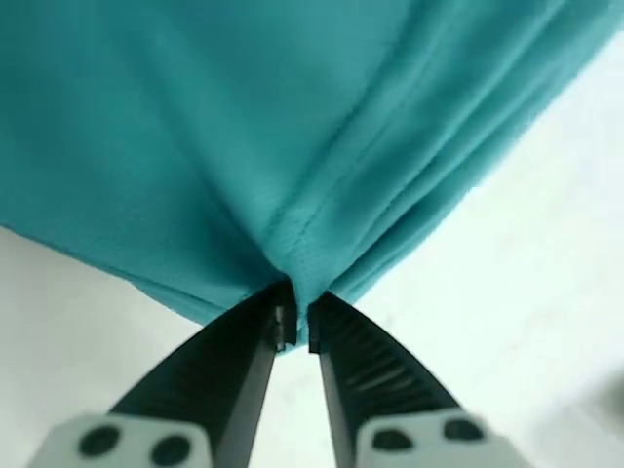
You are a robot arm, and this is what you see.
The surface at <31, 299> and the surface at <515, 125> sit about eighteen centimetres from each other.
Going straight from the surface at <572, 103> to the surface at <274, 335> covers ten centimetres.
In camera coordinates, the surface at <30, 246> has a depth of fifteen centimetres.
